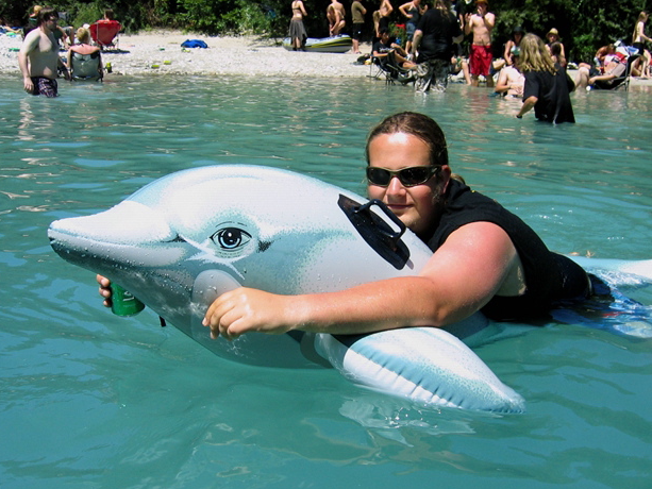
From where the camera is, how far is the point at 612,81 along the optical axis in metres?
17.7

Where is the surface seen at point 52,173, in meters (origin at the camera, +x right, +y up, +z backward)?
(-2.18, 0.57, -6.40)

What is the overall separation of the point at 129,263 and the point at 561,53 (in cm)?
1230

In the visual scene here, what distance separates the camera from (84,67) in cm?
1505

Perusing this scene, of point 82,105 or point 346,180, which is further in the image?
point 82,105

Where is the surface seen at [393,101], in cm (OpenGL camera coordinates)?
(113, 241, -1333)

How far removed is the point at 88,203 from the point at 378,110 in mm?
7111

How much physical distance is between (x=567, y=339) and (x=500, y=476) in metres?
1.17

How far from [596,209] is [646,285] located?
1.95 m

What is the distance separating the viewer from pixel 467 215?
273 centimetres

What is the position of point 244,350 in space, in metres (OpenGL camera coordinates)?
(-0.26, -0.34, -2.57)

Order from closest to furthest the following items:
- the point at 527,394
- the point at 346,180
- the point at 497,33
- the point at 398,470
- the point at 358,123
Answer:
the point at 398,470 < the point at 527,394 < the point at 346,180 < the point at 358,123 < the point at 497,33

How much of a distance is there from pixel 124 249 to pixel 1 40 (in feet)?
73.9

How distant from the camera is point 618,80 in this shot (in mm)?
17674

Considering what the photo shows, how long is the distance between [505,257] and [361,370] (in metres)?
0.66

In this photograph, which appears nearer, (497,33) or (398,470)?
(398,470)

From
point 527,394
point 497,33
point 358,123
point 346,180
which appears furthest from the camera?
point 497,33

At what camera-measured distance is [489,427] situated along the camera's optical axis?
96.5 inches

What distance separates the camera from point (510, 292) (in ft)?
9.62

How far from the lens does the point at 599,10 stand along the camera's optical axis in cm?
2403

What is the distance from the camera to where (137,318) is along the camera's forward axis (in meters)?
3.45

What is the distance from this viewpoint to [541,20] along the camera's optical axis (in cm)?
2347

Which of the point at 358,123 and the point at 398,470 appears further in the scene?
the point at 358,123
